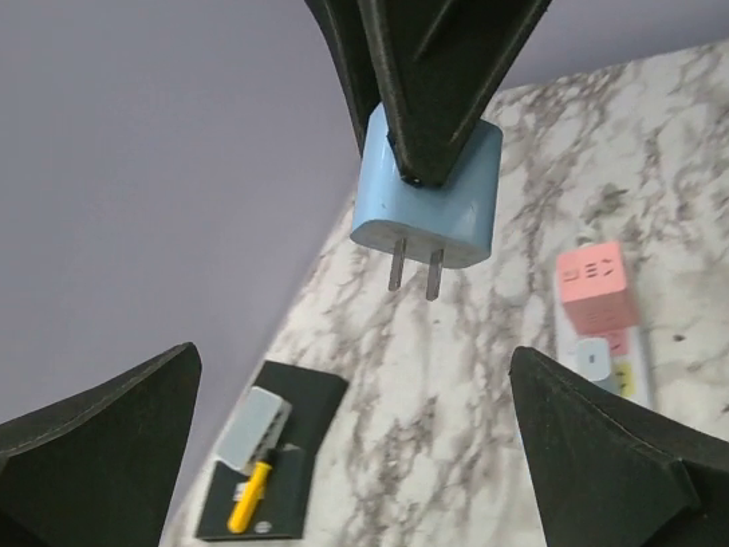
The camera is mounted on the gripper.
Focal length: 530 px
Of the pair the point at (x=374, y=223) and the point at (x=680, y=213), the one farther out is the point at (x=680, y=213).
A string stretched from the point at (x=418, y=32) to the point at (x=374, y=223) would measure 2 in.
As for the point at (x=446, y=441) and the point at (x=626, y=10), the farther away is the point at (x=626, y=10).
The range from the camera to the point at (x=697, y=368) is 18 in.
